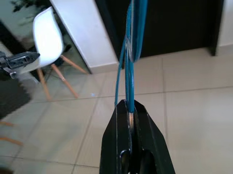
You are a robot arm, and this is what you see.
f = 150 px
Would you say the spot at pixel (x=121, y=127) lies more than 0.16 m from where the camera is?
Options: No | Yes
No
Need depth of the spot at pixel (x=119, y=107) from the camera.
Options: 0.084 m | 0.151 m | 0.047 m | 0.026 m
0.084 m
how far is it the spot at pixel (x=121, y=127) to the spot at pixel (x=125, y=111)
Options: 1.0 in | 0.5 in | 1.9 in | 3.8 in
0.5 in
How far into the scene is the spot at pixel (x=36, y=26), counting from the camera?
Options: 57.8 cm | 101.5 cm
101.5 cm
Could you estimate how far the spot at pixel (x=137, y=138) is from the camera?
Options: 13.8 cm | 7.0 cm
7.0 cm
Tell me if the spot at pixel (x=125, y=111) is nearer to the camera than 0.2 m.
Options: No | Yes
Yes
